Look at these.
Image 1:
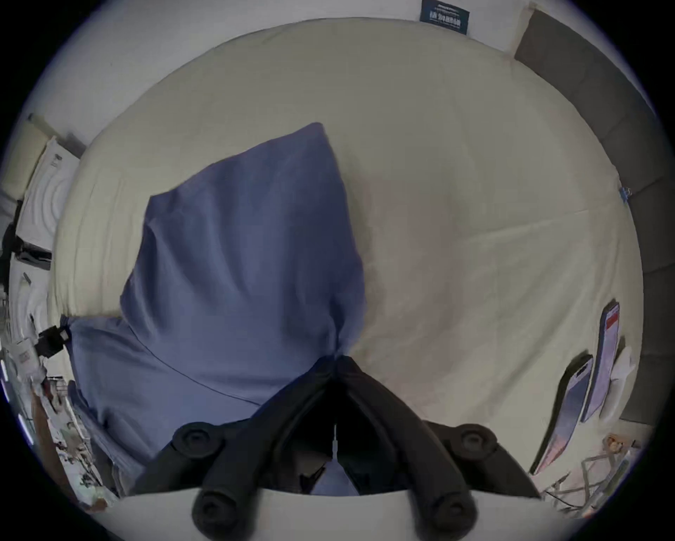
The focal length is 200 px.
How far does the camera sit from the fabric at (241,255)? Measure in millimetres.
138 mm.
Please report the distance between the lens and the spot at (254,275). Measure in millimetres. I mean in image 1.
137 mm.
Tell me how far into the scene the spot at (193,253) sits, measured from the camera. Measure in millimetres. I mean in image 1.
137 mm.
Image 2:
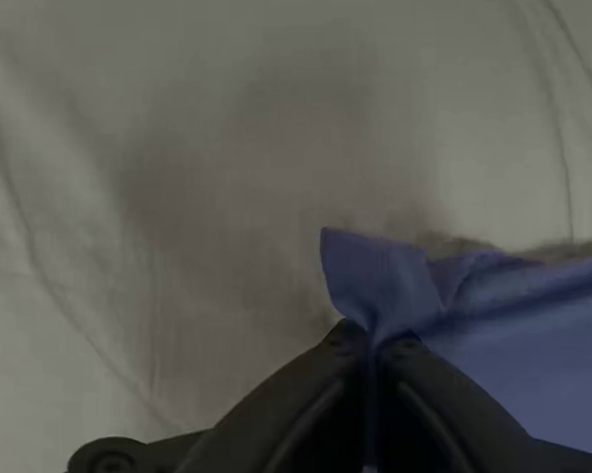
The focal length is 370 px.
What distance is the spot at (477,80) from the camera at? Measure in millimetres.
132 mm.
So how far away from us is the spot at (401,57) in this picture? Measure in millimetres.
134 mm.
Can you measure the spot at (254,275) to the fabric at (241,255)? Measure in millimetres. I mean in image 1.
18 mm.
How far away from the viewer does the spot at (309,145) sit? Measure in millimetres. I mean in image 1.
134 mm.
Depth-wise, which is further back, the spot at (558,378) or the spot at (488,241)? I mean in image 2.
The spot at (558,378).
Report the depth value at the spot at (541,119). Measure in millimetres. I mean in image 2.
128 mm.
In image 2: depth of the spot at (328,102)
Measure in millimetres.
132 mm.
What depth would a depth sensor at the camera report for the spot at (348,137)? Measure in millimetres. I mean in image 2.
130 mm.
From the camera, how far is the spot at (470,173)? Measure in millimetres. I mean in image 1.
124 mm.
